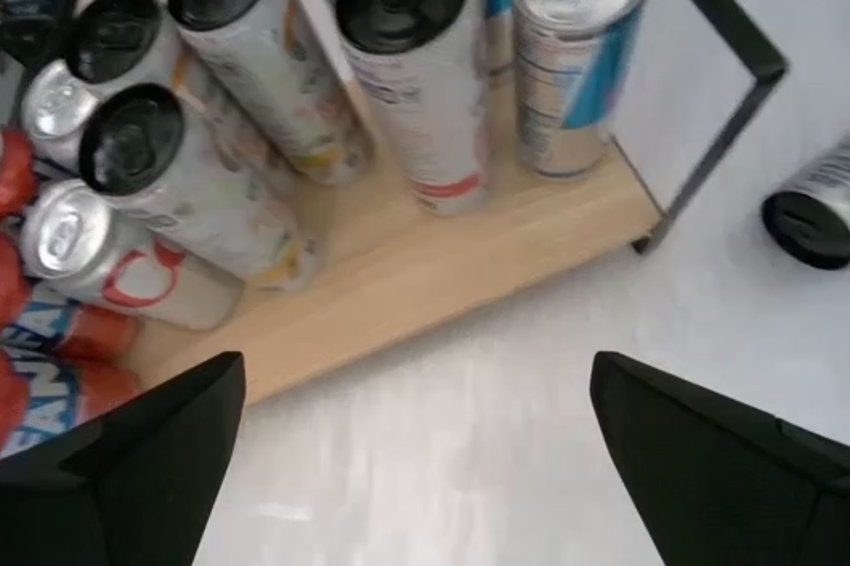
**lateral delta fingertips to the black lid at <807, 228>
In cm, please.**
24.0 centimeters right

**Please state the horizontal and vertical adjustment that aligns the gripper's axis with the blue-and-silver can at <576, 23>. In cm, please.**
7.1 centimeters right, then 8.2 centimeters up

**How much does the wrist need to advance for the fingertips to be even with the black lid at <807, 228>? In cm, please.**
18.9 centimeters

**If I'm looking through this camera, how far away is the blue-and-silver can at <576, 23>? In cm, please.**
20.0 centimeters

